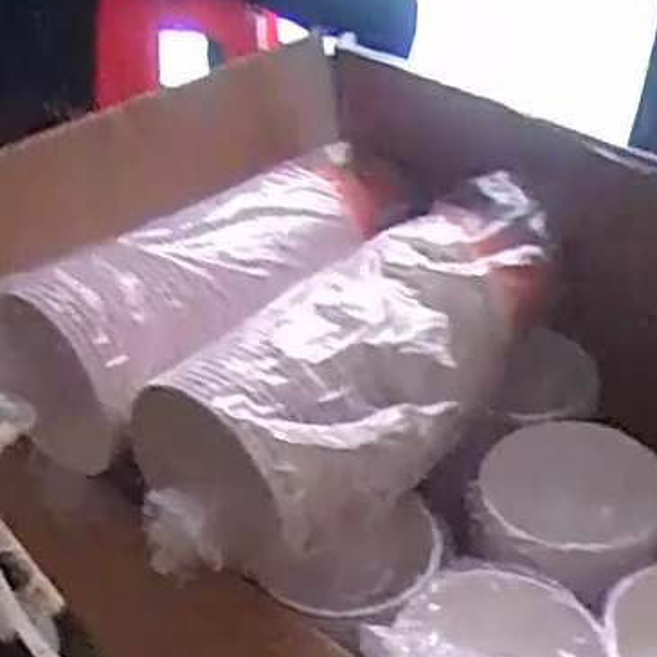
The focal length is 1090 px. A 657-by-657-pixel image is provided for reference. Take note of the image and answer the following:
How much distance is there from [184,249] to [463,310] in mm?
228

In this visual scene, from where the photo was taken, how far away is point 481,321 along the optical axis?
0.877 metres

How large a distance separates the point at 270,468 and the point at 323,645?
0.145 meters

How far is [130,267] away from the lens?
866mm

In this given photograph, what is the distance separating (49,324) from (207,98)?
21.99 inches

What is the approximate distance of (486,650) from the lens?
0.804 meters

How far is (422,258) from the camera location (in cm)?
89.4

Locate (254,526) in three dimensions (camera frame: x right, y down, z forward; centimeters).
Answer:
(-5.4, 14.6, 79.7)

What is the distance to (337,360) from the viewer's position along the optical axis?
810 mm

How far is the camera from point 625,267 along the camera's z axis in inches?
39.43

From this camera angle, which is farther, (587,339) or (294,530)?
(587,339)

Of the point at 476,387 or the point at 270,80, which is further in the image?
the point at 270,80

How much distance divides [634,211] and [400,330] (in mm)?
241

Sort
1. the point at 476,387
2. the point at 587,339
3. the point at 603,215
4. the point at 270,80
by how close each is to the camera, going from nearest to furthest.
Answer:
the point at 476,387 < the point at 603,215 < the point at 587,339 < the point at 270,80

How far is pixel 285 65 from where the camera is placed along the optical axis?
119.2 cm

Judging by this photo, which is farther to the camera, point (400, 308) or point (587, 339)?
point (587, 339)

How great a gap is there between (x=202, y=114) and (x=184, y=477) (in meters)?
0.649

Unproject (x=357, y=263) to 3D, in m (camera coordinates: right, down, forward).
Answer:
(0.023, -0.052, 0.881)

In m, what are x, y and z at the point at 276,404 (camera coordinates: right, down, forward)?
(-0.036, 0.053, 0.762)

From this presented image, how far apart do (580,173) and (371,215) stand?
18.6 centimetres

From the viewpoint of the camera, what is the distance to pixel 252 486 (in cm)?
77.1

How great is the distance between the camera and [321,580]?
802 millimetres

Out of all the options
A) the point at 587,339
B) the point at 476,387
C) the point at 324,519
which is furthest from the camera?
the point at 587,339
